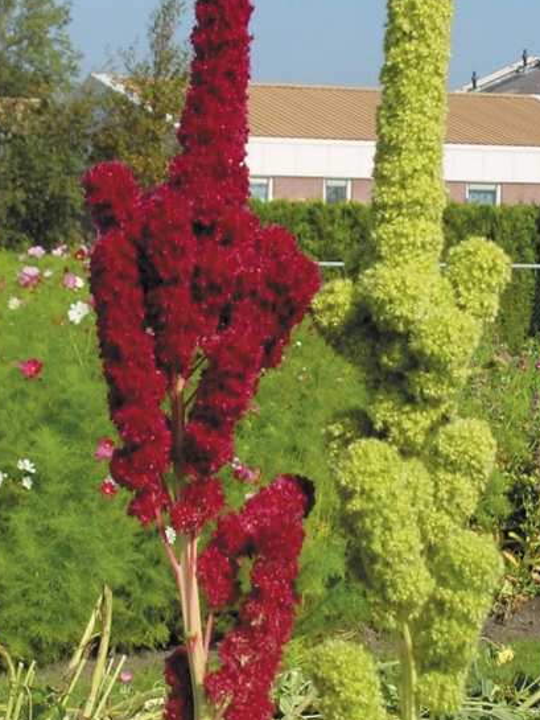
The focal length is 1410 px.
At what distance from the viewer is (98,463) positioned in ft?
19.9

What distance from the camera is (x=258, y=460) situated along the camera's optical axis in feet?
20.8

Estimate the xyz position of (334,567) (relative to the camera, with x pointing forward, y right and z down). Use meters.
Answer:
(6.03, 0.28, 0.89)

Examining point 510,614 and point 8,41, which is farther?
point 8,41

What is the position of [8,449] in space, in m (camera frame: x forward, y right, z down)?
(6.08, -1.12, 0.39)

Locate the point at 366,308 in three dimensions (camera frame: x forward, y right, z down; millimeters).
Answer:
(1858, 127, -68)

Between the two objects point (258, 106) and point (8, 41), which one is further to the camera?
point (8, 41)

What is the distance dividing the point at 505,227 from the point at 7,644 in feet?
64.7

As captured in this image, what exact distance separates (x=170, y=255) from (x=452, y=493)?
0.47 m

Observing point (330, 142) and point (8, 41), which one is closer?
point (330, 142)

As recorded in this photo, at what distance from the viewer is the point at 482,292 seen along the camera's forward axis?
1.85 metres

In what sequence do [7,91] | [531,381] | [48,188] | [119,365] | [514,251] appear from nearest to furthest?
1. [119,365]
2. [531,381]
3. [514,251]
4. [48,188]
5. [7,91]

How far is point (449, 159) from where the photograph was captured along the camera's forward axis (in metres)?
38.1

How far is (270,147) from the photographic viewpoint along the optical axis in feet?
116

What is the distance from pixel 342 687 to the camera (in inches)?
67.0

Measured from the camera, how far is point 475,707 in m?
3.16

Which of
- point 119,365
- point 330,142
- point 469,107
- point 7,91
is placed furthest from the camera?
point 7,91

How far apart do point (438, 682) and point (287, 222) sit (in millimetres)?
21343

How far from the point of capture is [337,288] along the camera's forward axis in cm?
187

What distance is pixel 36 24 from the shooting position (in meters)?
54.3

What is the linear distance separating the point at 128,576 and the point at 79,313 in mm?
1304

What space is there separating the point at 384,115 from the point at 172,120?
2411cm

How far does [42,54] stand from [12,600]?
164 feet
